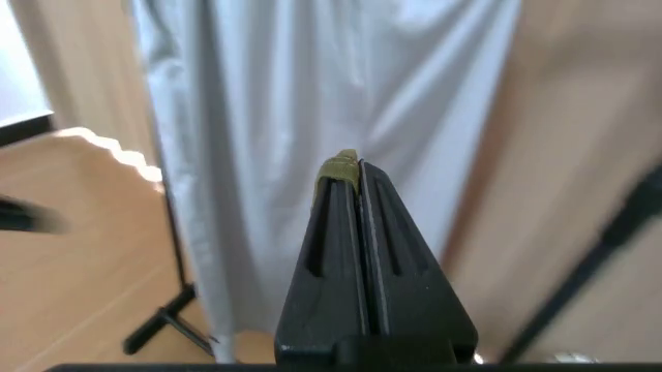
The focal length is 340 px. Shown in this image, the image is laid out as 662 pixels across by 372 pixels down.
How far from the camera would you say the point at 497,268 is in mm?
689

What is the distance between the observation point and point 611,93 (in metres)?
0.453

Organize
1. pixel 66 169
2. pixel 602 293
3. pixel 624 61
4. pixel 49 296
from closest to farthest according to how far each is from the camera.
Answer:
pixel 624 61 → pixel 602 293 → pixel 49 296 → pixel 66 169

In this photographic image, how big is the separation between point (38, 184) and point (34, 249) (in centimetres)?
31.6

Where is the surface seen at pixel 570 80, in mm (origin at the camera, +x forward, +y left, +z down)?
(468, -339, -148)

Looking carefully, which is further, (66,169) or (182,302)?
(66,169)

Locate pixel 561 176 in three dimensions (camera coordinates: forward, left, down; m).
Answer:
(0.538, -0.374, -0.014)

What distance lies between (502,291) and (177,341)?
776 mm

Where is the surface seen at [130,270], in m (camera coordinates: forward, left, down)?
(0.954, 0.572, 0.246)

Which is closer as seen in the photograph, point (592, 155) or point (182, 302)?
point (592, 155)

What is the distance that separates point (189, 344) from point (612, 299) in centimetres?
92.0

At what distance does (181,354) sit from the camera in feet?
2.660

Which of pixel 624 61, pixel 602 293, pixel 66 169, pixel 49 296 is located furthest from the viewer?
pixel 66 169

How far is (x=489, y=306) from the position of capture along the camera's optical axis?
29.45 inches

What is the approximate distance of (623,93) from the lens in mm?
446

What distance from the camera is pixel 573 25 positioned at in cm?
43.6

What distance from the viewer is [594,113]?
1.554 ft

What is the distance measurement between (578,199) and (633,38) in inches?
9.69

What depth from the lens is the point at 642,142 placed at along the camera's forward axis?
1.530 ft

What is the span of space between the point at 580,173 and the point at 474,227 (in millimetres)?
211

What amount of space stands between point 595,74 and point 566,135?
0.093 meters

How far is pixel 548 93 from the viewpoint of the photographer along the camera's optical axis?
19.29 inches

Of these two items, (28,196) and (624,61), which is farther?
(28,196)
